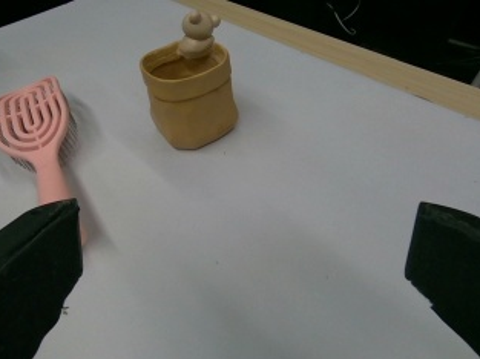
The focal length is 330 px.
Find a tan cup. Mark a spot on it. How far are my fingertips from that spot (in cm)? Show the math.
Where the fingertips would meet: pixel (235, 203), depth ≈ 11.2 cm
Tan cup: pixel (195, 114), depth ≈ 28.9 cm
Forward = object depth − fingertip depth = 28.9 − 11.2 = 17.7 cm
Right of the fingertips ≈ -2.1 cm
Down from the fingertips ≈ -6.7 cm
Distance = √(forward² + right² + down²) = √(17.7² + (-2.1)² + (-6.7)²) = 19.0 cm
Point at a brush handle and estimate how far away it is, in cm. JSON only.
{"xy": [55, 192], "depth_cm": 26.0}
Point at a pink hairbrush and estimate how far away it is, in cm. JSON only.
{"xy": [28, 111], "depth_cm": 32.7}
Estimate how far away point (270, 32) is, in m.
0.500
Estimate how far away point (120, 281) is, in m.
0.241
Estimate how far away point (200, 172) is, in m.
0.302
